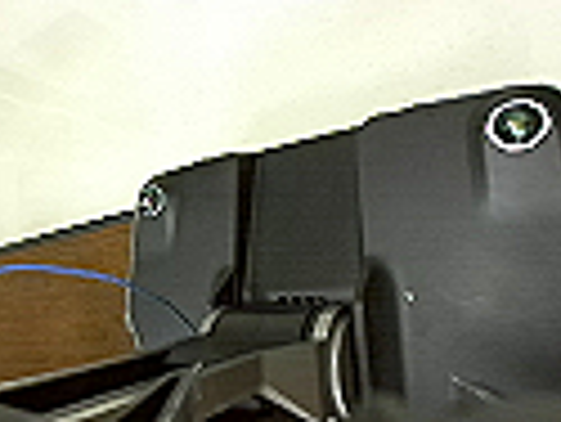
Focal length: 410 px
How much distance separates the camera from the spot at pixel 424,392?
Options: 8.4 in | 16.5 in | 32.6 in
16.5 in
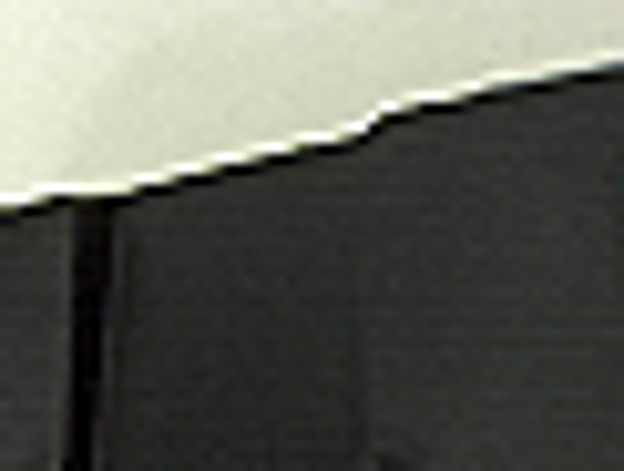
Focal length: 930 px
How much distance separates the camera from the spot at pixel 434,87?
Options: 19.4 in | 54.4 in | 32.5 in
32.5 in
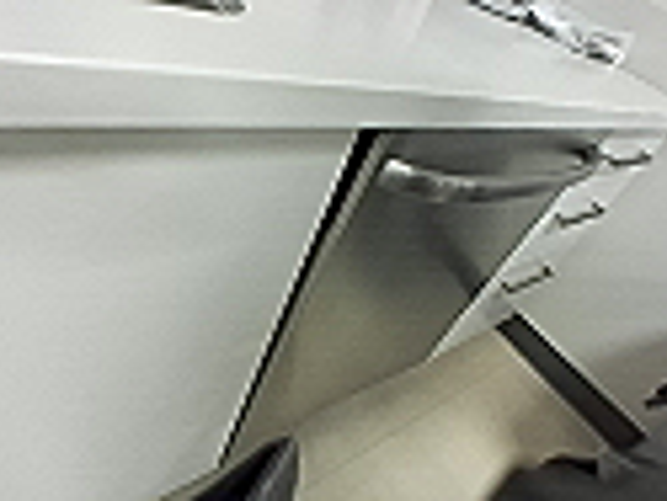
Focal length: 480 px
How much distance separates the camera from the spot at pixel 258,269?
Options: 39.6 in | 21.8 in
21.8 in
